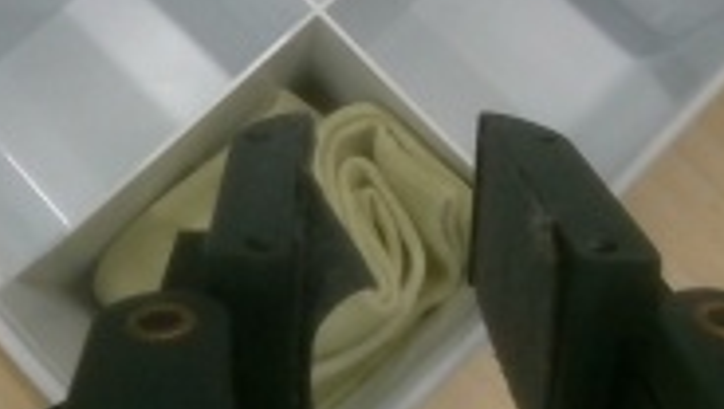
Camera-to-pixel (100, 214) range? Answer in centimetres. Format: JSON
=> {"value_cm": 16.0}
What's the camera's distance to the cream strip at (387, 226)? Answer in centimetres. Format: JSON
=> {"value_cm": 16.4}
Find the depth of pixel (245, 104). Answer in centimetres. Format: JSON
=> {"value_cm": 17.2}
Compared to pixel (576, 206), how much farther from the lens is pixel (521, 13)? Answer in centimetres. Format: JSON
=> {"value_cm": 14.2}
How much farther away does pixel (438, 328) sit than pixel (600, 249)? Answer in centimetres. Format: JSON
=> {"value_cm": 7.5}
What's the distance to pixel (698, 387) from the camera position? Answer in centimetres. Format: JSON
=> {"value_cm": 6.4}
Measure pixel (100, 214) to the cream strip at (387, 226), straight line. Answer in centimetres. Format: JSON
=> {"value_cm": 5.4}
